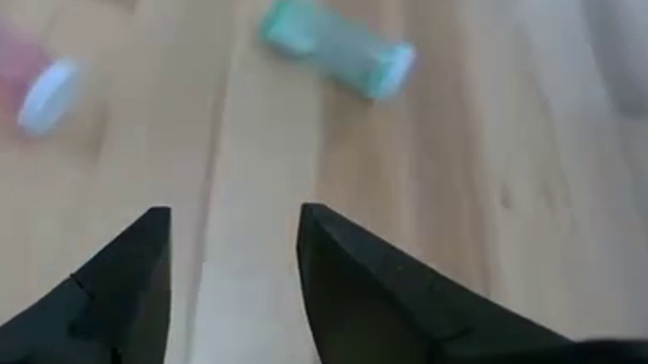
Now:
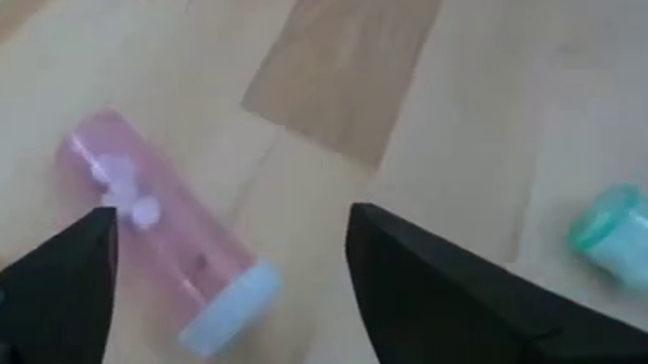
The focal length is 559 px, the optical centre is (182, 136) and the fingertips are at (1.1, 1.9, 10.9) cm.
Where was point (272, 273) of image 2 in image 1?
[72, 63]
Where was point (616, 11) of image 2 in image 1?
out of view
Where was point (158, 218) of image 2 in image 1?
out of view
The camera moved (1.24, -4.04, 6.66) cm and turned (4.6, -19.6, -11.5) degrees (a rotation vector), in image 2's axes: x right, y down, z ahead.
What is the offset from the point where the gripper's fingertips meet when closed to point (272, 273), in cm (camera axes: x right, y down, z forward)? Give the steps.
In image 1: (72, 63)
Lens distortion: small
Without the rotation = (72, 63) rotated by (-4.6, 19.6, 11.5) degrees = (276, 108)
Disparity in y = 108 - 273 = -165 px
Pixels from centre = 108 - 136 = -28 px
Depth = (focal length * move down - pixels from centre * move ahead) / disparity = (559 * (-4.04) - (-28) * 6.66) / (-165) = (-2258.36 - (-186.48)) / (-165) = -2071.88 / (-165) = 12.6 cm
Right of the camera = (x - centre x) * depth / focal length = (272 - 182) * 12.6 / 559 = 2.0 cm
Down from the camera = (y - centre y) * depth / focal length = (273 - 136) * 12.6 / 559 = 3.1 cm
From the fingertips = (right, down, depth) - fingertips = (2.0, 3.1, 12.6) - (1.1, 1.9, 10.9) = (0.9, 1.2, 1.7) cm
Between the fingers? maybe
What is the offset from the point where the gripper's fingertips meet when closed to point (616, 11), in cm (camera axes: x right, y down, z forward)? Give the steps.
In image 1: out of view, so can't triangulate
Depth: about 20.7 cm
Right of the camera: about 16.3 cm
Down from the camera: about -4.7 cm
From the fingertips = (right, down, depth) - fingertips = (16.3, -4.7, 20.7) - (1.1, 1.9, 10.9) = (15.2, -6.6, 9.8) cm
Between the fingers? no
